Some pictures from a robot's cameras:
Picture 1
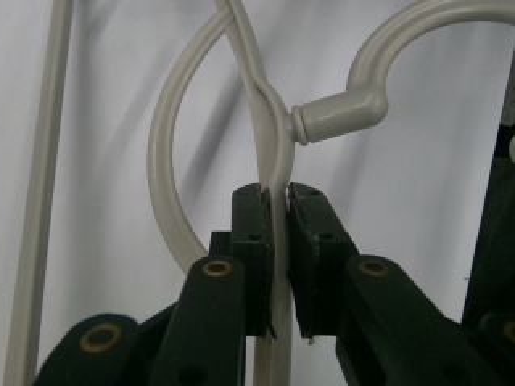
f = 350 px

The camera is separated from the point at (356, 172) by 177 mm.
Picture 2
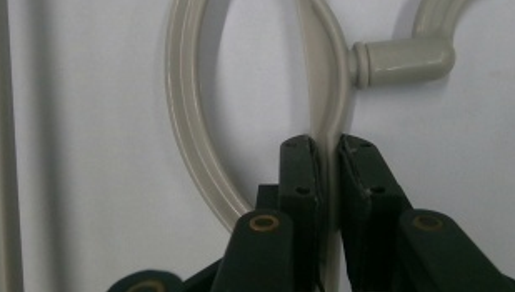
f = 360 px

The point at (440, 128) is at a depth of 103 mm.
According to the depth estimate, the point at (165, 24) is 117 mm from the camera.
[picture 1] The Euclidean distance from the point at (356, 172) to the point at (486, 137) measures 74 mm.
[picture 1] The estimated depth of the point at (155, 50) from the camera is 187 mm.
